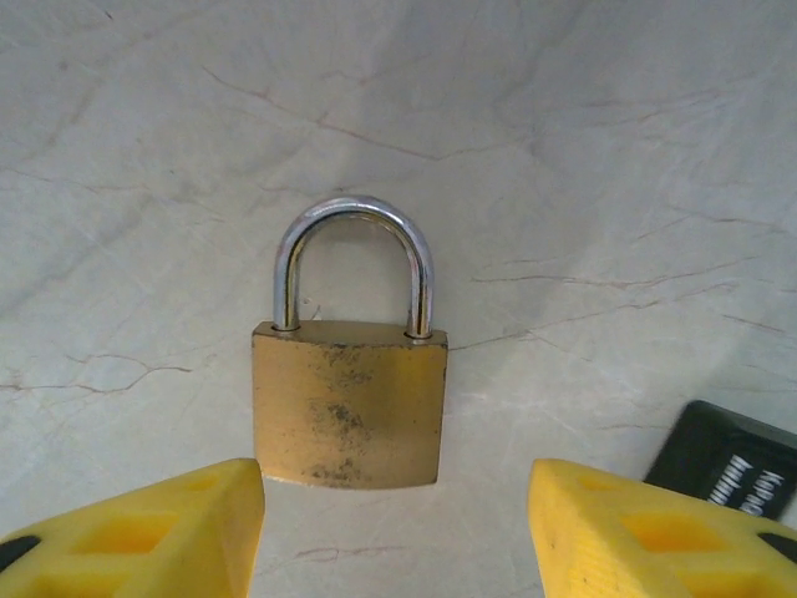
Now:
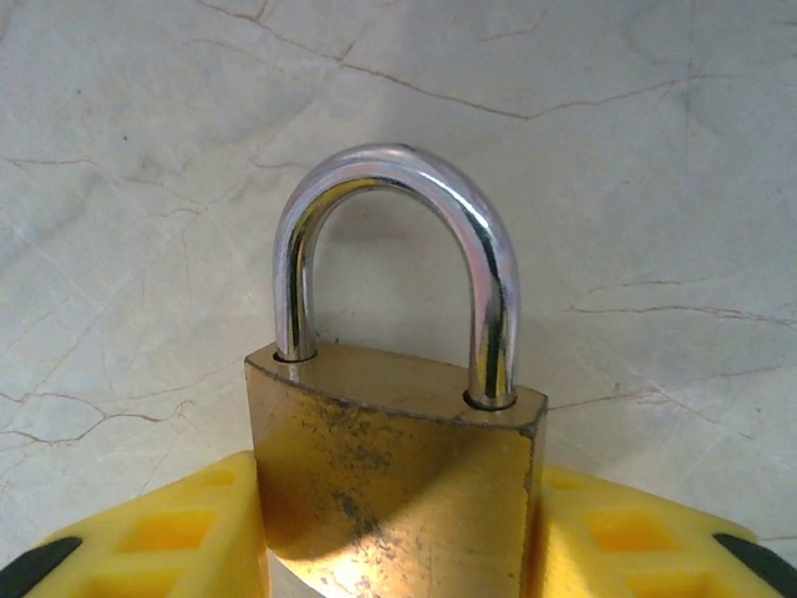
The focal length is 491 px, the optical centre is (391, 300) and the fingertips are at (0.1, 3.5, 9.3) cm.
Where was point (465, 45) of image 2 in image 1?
[398, 114]
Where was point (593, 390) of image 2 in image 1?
[490, 333]
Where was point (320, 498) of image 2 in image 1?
[318, 414]
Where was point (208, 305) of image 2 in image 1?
[228, 286]
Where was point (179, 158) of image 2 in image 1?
[209, 185]
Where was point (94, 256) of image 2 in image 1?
[145, 253]
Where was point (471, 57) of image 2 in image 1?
[402, 121]
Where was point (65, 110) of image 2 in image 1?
[128, 153]
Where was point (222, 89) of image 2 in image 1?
[239, 139]
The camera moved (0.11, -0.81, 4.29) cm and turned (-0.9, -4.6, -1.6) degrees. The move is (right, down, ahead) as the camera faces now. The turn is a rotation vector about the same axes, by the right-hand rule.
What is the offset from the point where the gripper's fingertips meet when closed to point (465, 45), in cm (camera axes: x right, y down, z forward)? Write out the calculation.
In image 1: (398, 114)
Lens distortion: small
Without the rotation = (398, 114) rotated by (0.9, 4.6, 1.6) degrees = (443, 105)
Shift in y = 105 - 45 = 60 px
Pixels from centre = 105 - 300 = -195 px
Depth = (focal length · move down - pixels from centre · move ahead) / shift = (491 · (-0.81) - (-195) · 4.29) / 60 = (-397.71 - (-836.55)) / 60 = 438.84 / 60 = 7.3 cm
Right of the camera = (x - centre x) · depth / focal length = (465 - 391) · 7.3 / 491 = 1.1 cm
Down from the camera = (y - centre y) · depth / focal length = (45 - 300) · 7.3 / 491 = -3.8 cm
From the fingertips = (right, down, depth) - fingertips = (1.1, -3.8, 7.3) - (0.1, 3.5, 9.3) = (1.0, -7.3, -2.0) cm
Between the fingers? no
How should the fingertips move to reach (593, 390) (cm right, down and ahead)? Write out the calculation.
In image 1: (490, 333)
Lens distortion: small
Without the rotation = (490, 333) rotated by (0.9, 4.6, 1.6) degrees = (531, 329)
Shift in x = 531 - 593 = -62 px
Pixels from centre = 531 - 391 = 140 px
Depth = (focal length · move right - pixels from centre · move ahead) / shift = (491 · 0.11 - 140 · 4.29) / (-62) = (54.01 - 600.6) / (-62) = -546.59 / (-62) = 8.8 cm
Right of the camera = (x - centre x) · depth / focal length = (593 - 391) · 8.8 / 491 = 3.6 cm
Down from the camera = (y - centre y) · depth / focal length = (390 - 300) · 8.8 / 491 = 1.6 cm
From the fingertips = (right, down, depth) - fingertips = (3.6, 1.6, 8.8) - (0.1, 3.5, 9.3) = (3.5, -1.9, -0.5) cm
Between the fingers? no
